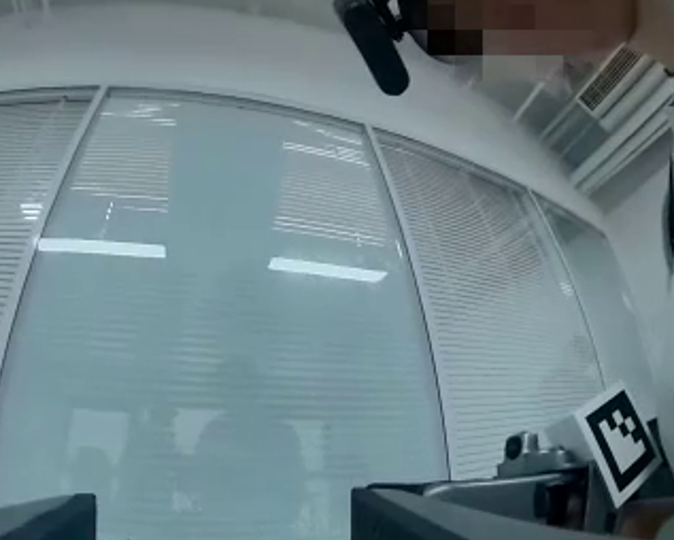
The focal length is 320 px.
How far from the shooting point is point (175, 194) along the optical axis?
83.6 centimetres

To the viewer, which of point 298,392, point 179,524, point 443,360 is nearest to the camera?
point 179,524

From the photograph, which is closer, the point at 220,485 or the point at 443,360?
the point at 220,485

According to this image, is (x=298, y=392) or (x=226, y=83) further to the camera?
(x=226, y=83)

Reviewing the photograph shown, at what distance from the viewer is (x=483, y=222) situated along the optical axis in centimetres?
141.6

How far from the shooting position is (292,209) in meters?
0.971

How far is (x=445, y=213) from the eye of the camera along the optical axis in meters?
1.309

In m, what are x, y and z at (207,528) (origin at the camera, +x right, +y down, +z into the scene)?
(-0.220, 0.491, 0.450)

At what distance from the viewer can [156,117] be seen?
0.992 m

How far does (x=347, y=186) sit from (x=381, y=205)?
0.433 feet

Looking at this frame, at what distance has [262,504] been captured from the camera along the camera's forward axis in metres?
0.520

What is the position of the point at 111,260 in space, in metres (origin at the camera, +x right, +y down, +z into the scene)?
(-0.531, -0.045, 0.654)

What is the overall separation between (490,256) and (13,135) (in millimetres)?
1788

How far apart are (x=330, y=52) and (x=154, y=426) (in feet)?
6.814

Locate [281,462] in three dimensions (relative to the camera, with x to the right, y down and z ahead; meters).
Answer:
(-0.097, 0.396, 0.584)

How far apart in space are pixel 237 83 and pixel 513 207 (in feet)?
4.548

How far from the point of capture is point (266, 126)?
1165 mm

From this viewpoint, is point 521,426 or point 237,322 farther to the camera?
point 521,426

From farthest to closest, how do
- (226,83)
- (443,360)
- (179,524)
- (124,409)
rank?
(226,83)
(443,360)
(124,409)
(179,524)

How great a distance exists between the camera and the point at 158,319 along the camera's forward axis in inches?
24.78

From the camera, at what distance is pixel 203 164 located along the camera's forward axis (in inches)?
36.99

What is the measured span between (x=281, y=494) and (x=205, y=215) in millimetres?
724

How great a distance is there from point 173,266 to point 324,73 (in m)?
1.354
